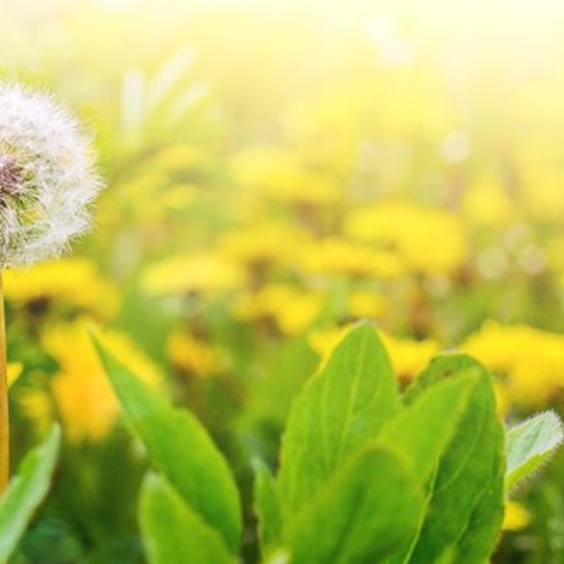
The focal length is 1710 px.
So how far away from us is the green leaf at column 180, row 451 in this picture?
A. 0.181 m
B. 0.095 m
C. 0.347 m
C

